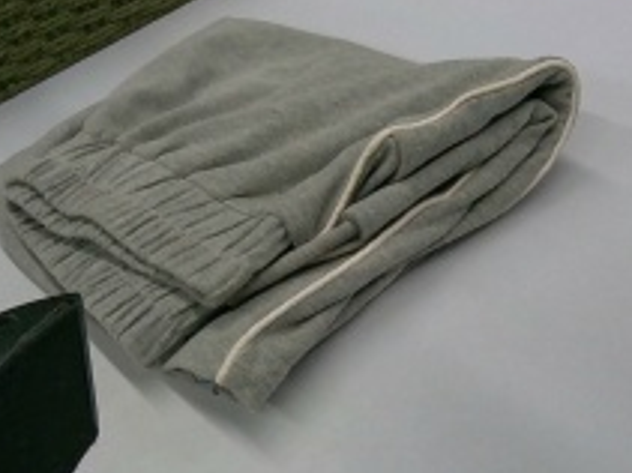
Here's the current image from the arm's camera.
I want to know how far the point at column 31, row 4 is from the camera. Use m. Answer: 0.426 m
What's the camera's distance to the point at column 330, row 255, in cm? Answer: 24.2 cm
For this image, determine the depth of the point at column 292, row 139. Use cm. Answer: 28.8 cm
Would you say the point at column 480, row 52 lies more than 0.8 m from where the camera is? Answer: no
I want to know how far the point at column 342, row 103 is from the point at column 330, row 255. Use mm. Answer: 90 mm
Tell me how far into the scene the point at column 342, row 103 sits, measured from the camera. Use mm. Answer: 300 mm
